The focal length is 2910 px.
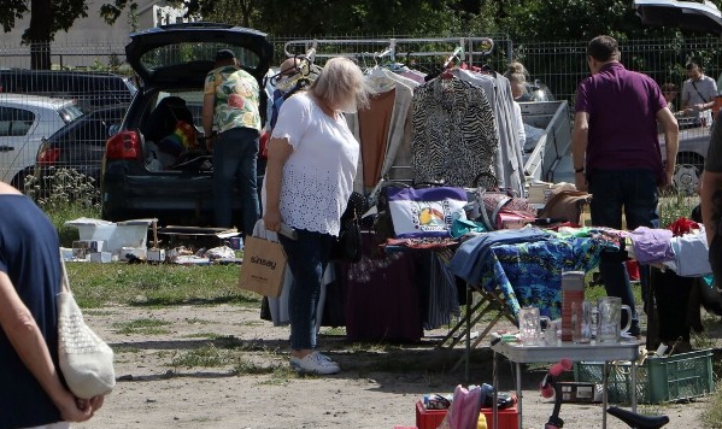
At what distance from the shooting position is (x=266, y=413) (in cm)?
1588

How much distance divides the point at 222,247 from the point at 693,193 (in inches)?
385

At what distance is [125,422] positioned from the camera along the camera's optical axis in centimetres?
1553

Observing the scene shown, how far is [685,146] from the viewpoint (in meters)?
39.4

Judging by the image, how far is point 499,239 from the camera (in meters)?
16.7

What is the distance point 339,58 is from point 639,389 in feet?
9.57

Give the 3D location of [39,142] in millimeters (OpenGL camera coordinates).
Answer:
(-3973, 885, -35896)

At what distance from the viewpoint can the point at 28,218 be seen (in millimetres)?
8301

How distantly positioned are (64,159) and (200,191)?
567 cm

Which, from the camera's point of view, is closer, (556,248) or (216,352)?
(556,248)

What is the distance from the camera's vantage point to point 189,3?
59.4 metres

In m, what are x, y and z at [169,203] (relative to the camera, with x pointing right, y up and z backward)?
(-1.96, 0.12, -29.75)

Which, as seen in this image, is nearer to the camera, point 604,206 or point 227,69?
point 604,206

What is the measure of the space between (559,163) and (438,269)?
52.1 feet

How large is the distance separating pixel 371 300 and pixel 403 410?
3.97 m

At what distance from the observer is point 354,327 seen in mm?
20014

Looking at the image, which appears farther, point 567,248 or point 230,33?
point 230,33

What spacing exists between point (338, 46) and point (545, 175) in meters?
11.5

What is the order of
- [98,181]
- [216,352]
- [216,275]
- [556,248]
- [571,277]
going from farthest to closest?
[98,181]
[216,275]
[216,352]
[556,248]
[571,277]

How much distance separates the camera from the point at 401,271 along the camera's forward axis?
64.2 feet

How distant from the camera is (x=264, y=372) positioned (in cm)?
1834

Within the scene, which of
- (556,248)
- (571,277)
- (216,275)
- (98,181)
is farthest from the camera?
(98,181)

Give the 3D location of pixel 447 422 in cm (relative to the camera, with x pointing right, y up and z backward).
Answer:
(37, -88, -1236)
